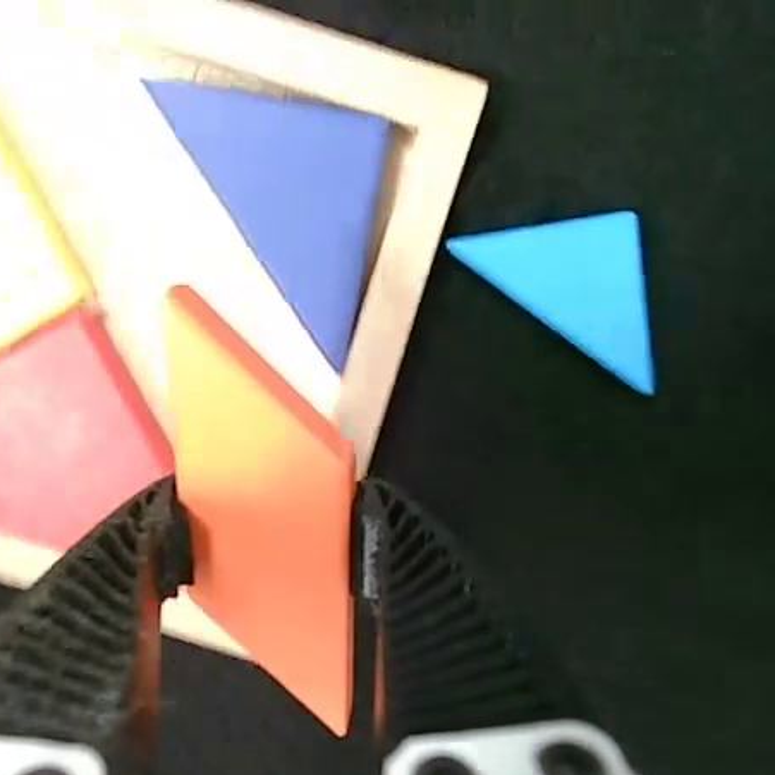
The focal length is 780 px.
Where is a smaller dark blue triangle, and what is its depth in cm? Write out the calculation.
Position in the image: (279, 189)
Edges: (239, 231), (392, 130)
Size in pixels = √((392 - 239)² + (231 - 130)²) = 183 px
Physical size ≈ 3.4 cm
Depth = focal length × physical size / size in pixels = 780 × 3.4 / 183 = 14.5 cm
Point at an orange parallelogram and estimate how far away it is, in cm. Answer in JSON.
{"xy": [256, 451], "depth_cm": 12.5}
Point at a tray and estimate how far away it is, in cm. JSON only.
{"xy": [427, 222], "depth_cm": 14.6}
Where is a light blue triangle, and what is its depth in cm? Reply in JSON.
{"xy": [569, 286], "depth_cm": 14.5}
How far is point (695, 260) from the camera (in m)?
0.15
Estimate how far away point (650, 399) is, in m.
0.15
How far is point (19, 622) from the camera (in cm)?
9.5
